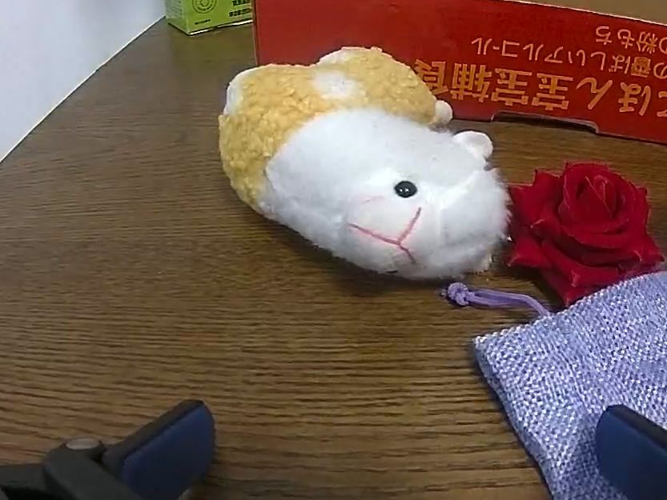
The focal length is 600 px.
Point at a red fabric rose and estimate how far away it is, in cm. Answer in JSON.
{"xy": [580, 219], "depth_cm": 20.1}
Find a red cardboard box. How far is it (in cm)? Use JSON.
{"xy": [616, 50], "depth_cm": 28.2}
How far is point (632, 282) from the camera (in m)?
0.192
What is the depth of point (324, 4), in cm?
28.2
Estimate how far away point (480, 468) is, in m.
0.150
